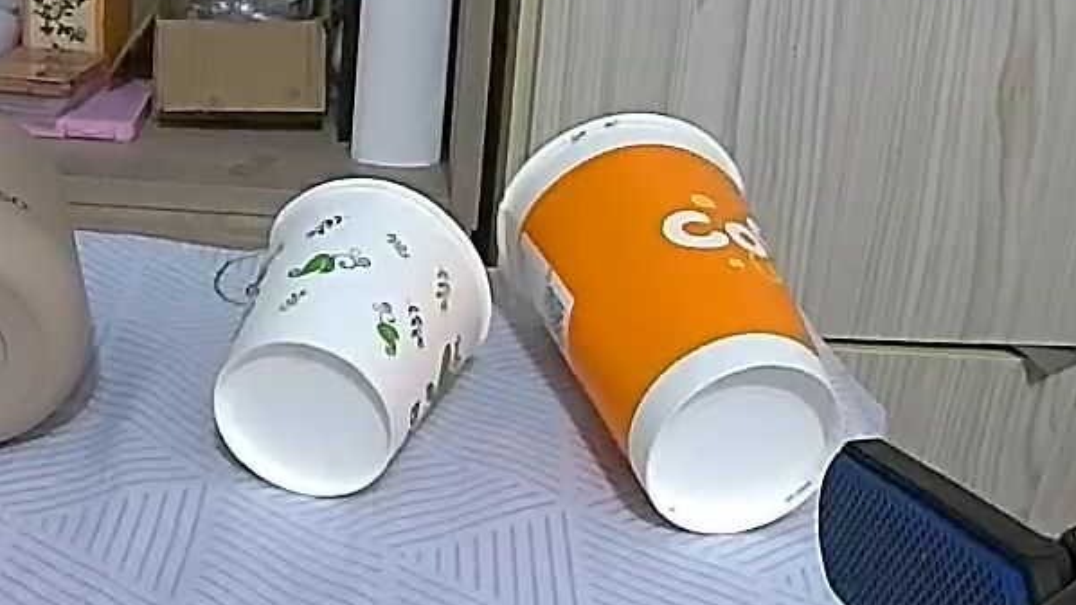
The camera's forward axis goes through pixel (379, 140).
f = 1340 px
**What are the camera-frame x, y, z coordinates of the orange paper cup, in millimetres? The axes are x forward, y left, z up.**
(361, -77, -48)

